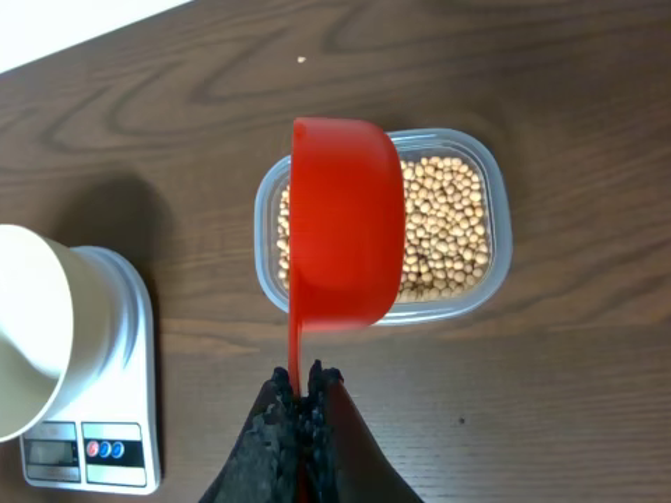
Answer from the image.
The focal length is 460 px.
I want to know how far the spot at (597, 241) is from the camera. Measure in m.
About 0.322 m.

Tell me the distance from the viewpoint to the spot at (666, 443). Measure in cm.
About 29.8 cm.

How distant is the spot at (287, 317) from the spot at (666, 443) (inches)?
About 10.2 in.

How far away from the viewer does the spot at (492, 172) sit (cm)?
About 27.5 cm.

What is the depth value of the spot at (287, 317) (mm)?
About 371 mm.

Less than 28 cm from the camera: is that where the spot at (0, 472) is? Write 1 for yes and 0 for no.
0

